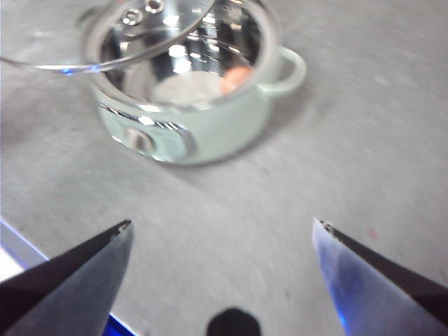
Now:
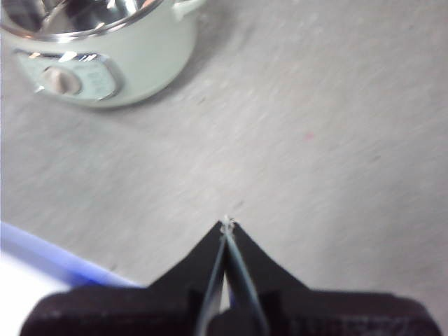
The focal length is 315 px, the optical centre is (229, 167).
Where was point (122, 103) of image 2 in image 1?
[187, 163]
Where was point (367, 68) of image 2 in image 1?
out of view
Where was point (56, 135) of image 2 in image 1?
[118, 180]
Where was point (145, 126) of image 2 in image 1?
[203, 188]
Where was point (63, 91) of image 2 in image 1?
[138, 148]
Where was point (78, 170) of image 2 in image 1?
[132, 221]
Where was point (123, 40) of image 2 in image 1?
[205, 117]
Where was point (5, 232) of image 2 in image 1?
hidden
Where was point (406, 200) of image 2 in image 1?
out of view
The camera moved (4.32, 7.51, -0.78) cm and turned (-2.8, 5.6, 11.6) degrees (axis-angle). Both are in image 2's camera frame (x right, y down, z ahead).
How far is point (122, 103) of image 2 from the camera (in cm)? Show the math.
Same point in image 1: (187, 163)
Lens distortion: small
Without the rotation = (187, 163) rotated by (2.8, -5.6, -11.6) degrees = (154, 159)
Parallax in y = 159 − 103 = 56 px
Pixels from centre = 159 − 167 = -8 px
Depth = (focal length × move down − pixels from centre × move ahead) ÷ parallax = (315 × 7.51 − (-8) × (-0.78)) ÷ 56 = (2365.65 − 6.24) ÷ 56 = 2359.41 ÷ 56 = 42.1 cm
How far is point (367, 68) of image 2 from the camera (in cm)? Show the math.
Same point in image 1: out of view, so can't triangulate
Depth ≈ 46.6 cm
